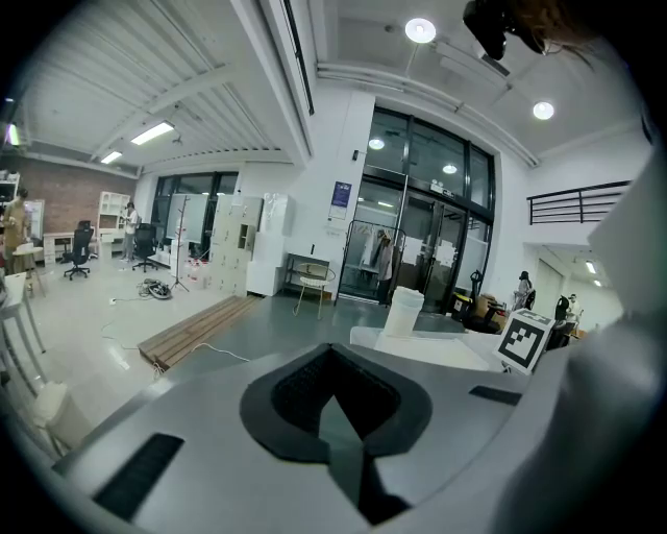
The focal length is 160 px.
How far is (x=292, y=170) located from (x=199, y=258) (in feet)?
9.187

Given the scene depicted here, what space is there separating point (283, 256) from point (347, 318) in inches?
52.61

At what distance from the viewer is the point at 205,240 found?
3047 mm

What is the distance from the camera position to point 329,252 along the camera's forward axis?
2.728 m

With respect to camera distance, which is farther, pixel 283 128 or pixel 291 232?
pixel 291 232

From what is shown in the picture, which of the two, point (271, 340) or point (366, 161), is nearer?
point (271, 340)

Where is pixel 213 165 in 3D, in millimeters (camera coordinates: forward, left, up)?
(2557, 2470, 2219)

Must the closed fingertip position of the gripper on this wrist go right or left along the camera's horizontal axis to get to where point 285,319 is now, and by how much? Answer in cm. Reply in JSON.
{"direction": "left", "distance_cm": 53.9}

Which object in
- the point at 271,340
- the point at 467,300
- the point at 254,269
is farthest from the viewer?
the point at 467,300

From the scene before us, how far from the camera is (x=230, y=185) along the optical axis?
2954mm

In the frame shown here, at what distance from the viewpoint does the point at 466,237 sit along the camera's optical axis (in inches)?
107.37

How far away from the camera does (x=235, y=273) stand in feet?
7.873

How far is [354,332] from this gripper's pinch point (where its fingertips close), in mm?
421

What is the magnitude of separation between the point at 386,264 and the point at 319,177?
1882 mm

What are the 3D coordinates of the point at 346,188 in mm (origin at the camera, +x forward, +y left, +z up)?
(2560, -311, 1406)

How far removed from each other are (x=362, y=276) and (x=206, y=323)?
8.575 ft

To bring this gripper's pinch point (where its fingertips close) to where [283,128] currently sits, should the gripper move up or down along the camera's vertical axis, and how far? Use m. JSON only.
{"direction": "up", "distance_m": 1.747}

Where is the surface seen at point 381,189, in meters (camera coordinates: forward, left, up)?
(2.792, -1.037, 1.551)

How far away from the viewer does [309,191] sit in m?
2.579

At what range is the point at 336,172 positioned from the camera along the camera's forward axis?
252.3cm

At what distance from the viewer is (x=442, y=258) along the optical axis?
2.880m

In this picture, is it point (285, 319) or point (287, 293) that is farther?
point (287, 293)

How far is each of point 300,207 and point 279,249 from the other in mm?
898

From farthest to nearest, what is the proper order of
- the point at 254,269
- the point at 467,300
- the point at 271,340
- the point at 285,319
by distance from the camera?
the point at 467,300 > the point at 254,269 > the point at 285,319 > the point at 271,340

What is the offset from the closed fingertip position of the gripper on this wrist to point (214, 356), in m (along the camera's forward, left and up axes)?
(0.851, 0.887, -0.619)

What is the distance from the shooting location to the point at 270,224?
2350 millimetres

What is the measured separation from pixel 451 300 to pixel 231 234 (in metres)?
4.608
